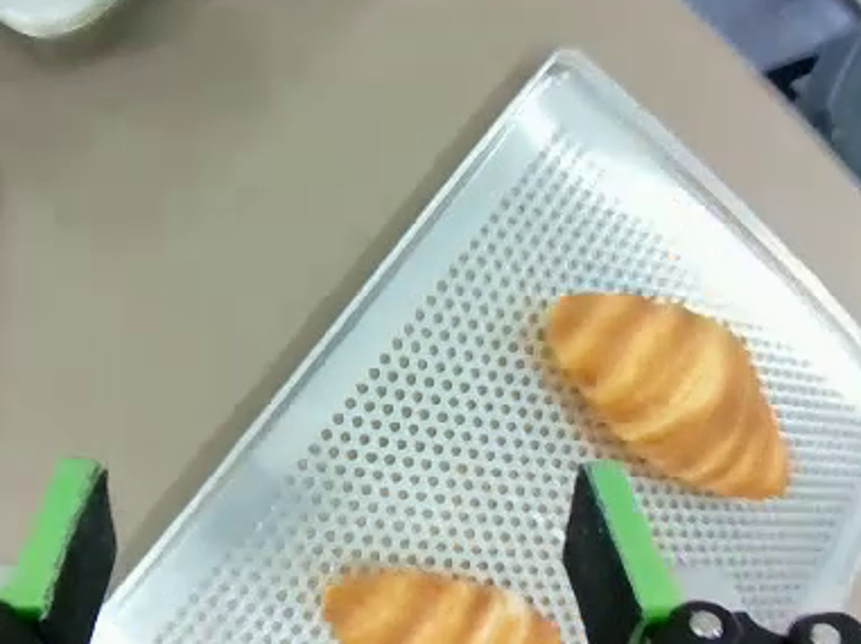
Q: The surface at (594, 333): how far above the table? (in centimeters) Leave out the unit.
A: 3.3
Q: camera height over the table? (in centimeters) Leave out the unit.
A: 34.1
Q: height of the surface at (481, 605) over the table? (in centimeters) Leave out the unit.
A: 3.4
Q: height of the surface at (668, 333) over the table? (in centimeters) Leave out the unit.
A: 4.3
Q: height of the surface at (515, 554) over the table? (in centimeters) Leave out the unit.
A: 0.0
